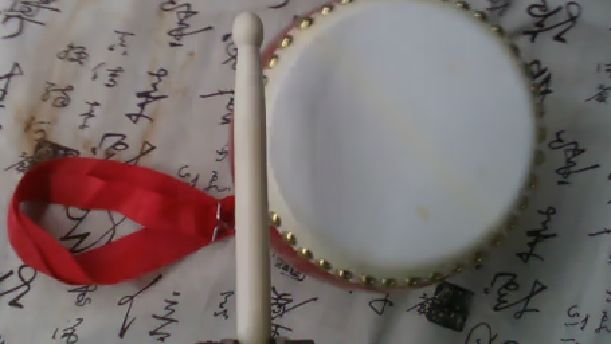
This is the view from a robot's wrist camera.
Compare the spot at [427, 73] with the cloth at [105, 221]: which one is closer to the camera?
spot at [427, 73]
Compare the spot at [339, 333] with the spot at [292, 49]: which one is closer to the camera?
spot at [292, 49]
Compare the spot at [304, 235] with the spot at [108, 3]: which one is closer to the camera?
spot at [304, 235]
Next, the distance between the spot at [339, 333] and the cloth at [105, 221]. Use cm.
18.4
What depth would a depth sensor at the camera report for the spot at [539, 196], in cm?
45.5
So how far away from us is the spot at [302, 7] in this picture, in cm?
44.1
